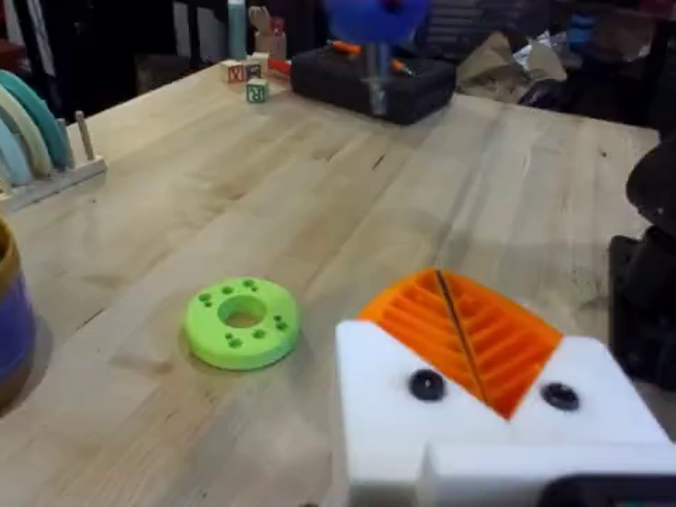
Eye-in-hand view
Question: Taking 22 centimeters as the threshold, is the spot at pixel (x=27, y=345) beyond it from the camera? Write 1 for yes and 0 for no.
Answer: 1

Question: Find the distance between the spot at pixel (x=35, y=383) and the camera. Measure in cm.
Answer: Approximately 34.3 centimeters

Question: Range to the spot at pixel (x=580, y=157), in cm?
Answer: Approximately 73.3 centimeters

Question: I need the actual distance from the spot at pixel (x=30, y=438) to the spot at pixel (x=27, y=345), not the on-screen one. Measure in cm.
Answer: Approximately 5.8 centimeters

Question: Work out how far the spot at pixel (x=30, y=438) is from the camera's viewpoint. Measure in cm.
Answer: Approximately 31.0 centimeters

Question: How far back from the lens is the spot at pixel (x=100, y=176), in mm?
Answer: Approximately 590 millimeters

